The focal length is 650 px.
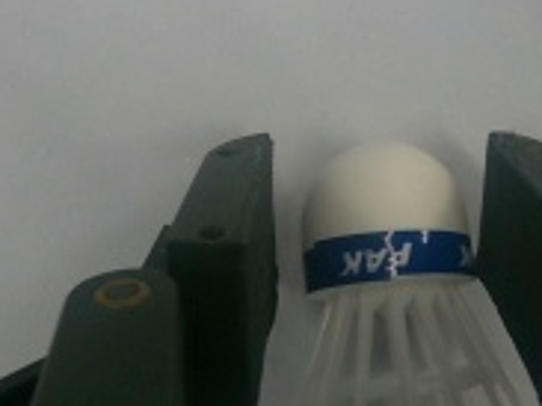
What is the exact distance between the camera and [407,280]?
0.093 meters

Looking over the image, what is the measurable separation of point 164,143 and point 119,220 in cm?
1.5

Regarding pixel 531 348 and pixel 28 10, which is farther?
pixel 28 10

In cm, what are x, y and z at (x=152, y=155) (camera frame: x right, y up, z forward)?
(-2.0, 0.8, 11.3)

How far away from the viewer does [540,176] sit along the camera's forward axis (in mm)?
82

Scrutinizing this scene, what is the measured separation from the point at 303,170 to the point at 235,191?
30 mm

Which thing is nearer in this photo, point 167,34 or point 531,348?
point 531,348

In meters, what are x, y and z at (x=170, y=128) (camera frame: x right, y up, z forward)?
(-0.017, 0.013, 0.113)

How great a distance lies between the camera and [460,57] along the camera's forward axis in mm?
112

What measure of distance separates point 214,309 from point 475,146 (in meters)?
0.062

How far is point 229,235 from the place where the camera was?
7.4 centimetres

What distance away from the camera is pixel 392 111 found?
112 mm

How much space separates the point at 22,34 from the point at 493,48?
8.1 centimetres

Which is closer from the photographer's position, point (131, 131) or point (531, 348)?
point (531, 348)

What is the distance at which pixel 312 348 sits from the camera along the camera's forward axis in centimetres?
10.2

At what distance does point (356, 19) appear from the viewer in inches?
4.39

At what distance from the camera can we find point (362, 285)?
0.309 feet
